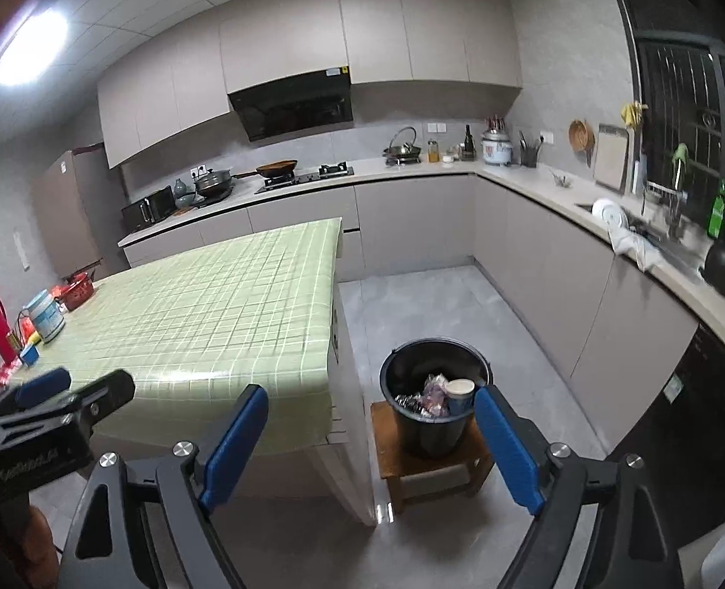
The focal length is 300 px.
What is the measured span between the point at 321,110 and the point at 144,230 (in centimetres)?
181.5

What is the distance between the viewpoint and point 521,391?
4.090ft

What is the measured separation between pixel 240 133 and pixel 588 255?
258.9cm

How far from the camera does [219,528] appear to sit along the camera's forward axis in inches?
32.29

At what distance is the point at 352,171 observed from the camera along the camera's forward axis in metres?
2.049

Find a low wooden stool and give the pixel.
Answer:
(430, 476)

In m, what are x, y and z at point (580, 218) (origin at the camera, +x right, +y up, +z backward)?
(0.870, 0.319, -0.918)

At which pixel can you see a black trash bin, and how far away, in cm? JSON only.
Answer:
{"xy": [434, 428], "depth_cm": 54.8}

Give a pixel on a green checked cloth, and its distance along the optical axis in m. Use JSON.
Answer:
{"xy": [209, 308], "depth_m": 0.568}

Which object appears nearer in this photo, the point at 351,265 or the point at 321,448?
the point at 321,448

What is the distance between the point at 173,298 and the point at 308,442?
1.693ft

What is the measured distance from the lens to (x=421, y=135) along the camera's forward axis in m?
2.240

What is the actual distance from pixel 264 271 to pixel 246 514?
3.297 ft

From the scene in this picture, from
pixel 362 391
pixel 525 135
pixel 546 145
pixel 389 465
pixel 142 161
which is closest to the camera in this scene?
pixel 389 465

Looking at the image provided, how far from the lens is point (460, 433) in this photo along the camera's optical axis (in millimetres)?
600

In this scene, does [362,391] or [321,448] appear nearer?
[321,448]

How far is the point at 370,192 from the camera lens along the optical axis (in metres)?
1.960

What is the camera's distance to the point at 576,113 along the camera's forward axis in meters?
1.220

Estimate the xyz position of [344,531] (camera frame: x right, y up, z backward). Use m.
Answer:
(-0.074, -0.871, -0.830)

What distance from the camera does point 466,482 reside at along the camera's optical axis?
0.901 m

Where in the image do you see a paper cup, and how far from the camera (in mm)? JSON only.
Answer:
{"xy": [459, 390], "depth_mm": 634}
